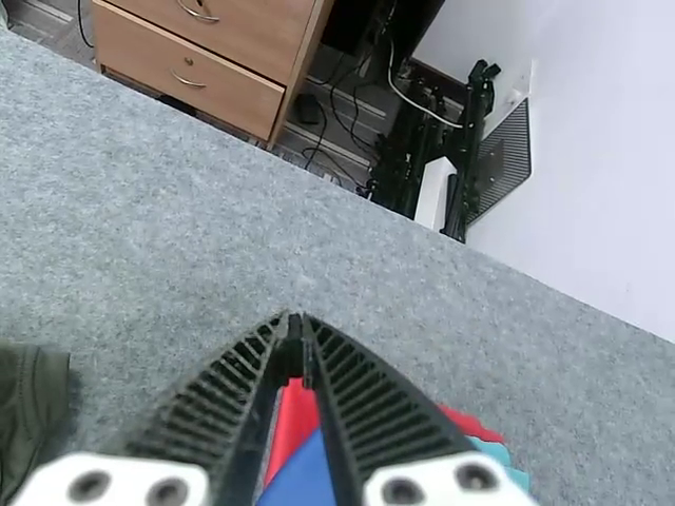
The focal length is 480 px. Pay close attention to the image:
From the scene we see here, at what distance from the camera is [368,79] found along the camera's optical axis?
163.5cm

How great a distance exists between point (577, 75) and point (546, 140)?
158 millimetres

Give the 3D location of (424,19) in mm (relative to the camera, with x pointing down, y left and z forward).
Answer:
(-718, -293, 1514)

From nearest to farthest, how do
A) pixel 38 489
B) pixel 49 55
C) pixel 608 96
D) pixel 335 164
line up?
pixel 38 489 → pixel 49 55 → pixel 608 96 → pixel 335 164

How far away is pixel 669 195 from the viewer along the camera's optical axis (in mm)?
669

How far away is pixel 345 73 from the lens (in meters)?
1.616

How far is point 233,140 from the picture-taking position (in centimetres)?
43.4

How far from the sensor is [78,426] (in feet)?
0.994

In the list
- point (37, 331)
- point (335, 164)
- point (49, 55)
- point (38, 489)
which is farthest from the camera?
point (335, 164)

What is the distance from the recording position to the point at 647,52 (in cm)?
85.2

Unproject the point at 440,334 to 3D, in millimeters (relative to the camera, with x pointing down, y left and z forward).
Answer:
(75, -93, 410)

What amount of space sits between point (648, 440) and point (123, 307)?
457 mm

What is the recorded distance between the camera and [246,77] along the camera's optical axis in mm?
1177

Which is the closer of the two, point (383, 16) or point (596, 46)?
point (596, 46)

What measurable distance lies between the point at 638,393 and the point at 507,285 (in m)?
0.155

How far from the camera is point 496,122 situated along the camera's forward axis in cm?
136.5

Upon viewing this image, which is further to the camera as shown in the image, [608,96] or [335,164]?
[335,164]

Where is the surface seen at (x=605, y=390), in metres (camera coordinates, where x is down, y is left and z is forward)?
(0.130, -0.249, 0.435)

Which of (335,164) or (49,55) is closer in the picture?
(49,55)

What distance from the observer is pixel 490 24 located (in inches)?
58.85

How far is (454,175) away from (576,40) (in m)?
0.414

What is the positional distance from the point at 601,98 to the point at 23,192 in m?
0.975

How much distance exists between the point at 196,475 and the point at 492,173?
1.273 metres
